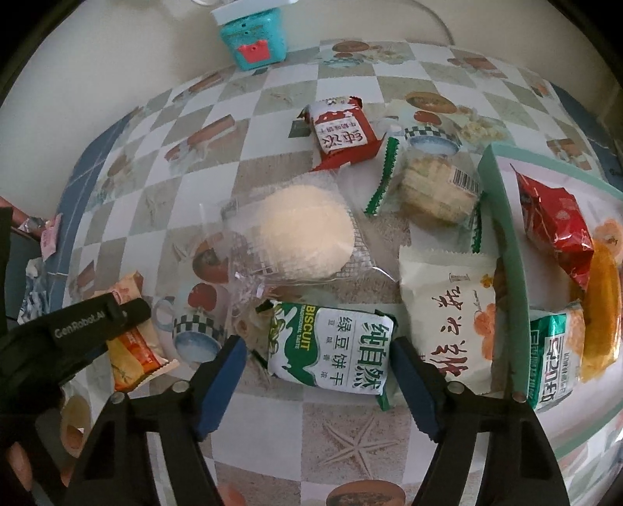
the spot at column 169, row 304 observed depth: 0.164m
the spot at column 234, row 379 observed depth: 0.091m
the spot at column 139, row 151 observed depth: 0.240m
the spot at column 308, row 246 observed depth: 0.117m
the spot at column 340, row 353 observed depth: 0.111m
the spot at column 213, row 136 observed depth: 0.206m
